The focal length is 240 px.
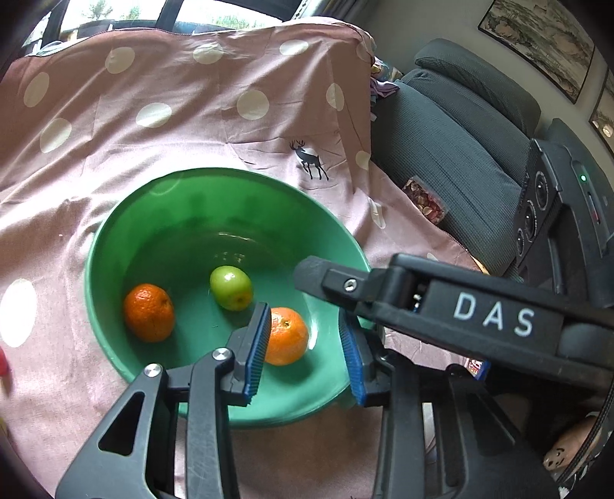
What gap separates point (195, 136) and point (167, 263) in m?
0.273

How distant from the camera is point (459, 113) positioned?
1.891 ft

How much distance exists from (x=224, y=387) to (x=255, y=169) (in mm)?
351

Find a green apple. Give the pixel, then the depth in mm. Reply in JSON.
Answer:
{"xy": [231, 288], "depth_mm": 178}

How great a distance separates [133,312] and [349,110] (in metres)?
0.567

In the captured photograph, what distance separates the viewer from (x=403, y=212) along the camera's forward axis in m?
0.526

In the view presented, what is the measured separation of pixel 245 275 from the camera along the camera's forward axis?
19.0cm

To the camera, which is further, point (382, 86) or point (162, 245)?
point (382, 86)

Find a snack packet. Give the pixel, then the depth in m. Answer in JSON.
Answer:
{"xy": [424, 200], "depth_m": 0.501}

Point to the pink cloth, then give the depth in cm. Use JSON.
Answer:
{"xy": [173, 108], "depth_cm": 32.1}

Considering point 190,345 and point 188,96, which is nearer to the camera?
point 190,345

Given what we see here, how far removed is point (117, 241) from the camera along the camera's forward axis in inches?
5.05

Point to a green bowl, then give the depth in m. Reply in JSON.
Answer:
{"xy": [115, 238], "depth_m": 0.125}

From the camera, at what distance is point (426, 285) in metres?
0.052

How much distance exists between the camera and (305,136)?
0.452 meters

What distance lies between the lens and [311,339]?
0.199m

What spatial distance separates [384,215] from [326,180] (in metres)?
0.153

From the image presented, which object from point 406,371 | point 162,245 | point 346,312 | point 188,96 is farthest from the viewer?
point 188,96

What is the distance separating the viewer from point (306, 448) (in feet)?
0.445

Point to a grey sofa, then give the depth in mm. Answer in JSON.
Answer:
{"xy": [461, 138], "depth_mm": 544}

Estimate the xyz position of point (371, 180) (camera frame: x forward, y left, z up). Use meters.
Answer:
(0.540, -0.154, 0.173)

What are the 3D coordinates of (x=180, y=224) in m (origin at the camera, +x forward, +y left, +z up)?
(0.202, 0.122, 0.026)
